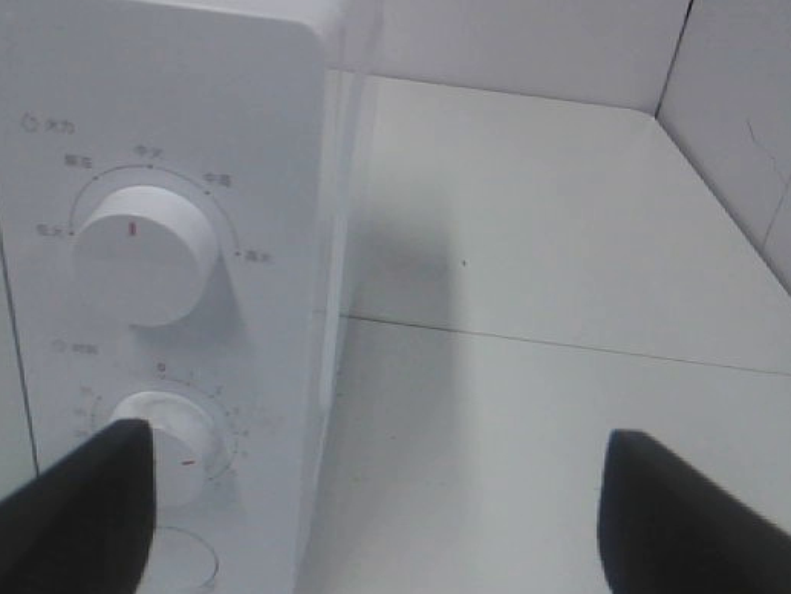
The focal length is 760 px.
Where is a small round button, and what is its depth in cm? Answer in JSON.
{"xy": [146, 248], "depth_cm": 20.5}
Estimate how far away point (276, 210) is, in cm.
21.5
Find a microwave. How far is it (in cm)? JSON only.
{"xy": [135, 115], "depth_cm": 20.2}
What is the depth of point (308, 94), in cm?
19.9
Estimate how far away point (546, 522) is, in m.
0.38
